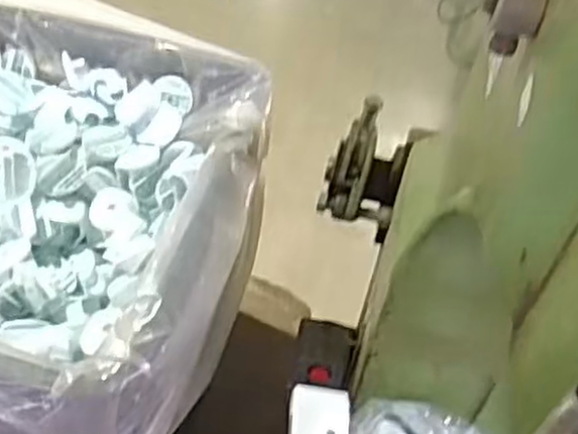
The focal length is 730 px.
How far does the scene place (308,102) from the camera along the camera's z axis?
7.703ft

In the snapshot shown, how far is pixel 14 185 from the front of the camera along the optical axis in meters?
0.69

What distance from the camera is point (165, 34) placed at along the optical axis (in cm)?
77.4

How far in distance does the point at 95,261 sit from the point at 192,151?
0.15m

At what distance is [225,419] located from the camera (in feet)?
2.96

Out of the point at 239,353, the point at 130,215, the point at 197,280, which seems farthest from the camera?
the point at 239,353

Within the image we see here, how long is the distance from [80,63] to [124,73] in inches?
2.00

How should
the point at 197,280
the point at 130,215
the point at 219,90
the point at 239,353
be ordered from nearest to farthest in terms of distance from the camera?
the point at 197,280 < the point at 130,215 < the point at 219,90 < the point at 239,353

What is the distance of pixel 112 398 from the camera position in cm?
47.5

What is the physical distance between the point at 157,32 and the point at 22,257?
0.942 feet

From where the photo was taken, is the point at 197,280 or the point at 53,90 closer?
the point at 197,280

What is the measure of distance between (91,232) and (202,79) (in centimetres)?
20.2

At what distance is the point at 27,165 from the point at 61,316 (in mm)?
164

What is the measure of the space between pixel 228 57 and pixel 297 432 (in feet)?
1.37

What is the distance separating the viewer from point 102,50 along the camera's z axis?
0.79 m

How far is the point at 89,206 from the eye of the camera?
691mm

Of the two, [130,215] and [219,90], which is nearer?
[130,215]

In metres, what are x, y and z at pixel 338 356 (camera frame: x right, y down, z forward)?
(0.043, 0.131, 0.702)

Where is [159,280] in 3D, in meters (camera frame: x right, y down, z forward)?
(-0.097, 0.047, 0.539)

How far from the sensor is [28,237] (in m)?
0.67

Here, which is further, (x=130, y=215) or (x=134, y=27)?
(x=134, y=27)

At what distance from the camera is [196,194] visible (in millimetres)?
605

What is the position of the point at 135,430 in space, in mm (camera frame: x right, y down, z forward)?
(-120, 167, 558)
